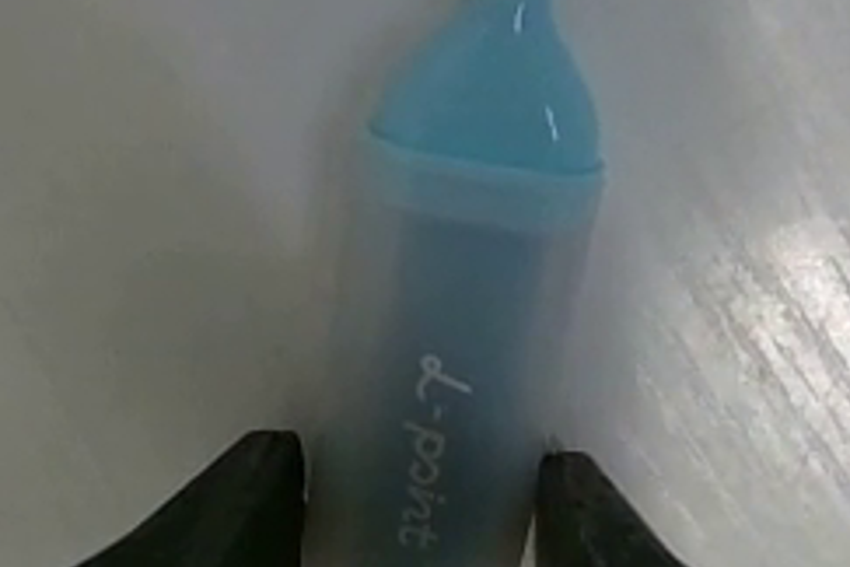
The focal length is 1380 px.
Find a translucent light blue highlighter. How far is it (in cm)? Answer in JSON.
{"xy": [480, 152], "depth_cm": 13.3}
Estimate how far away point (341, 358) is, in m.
0.146
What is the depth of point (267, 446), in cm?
14.2
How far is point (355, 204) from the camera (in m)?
0.140
